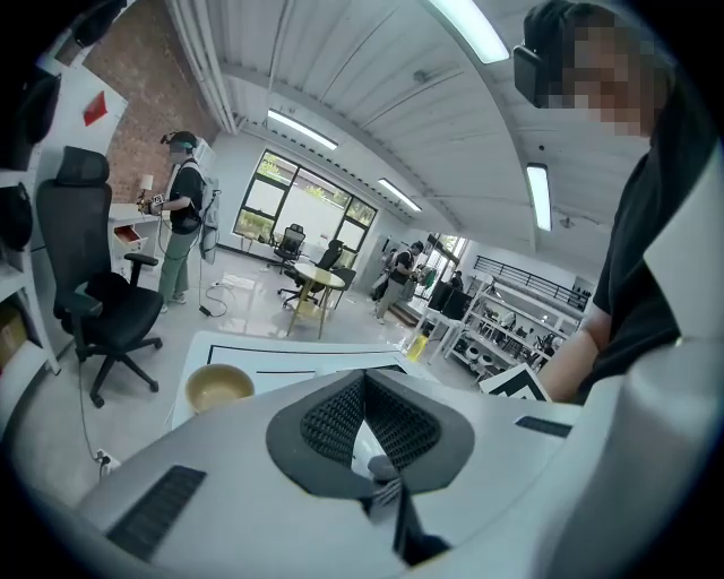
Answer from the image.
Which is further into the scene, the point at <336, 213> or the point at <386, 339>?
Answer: The point at <336, 213>.
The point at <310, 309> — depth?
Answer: 2.13 m.
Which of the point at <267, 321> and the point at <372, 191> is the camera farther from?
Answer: The point at <372, 191>.
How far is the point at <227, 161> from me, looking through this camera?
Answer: 2.74 m.
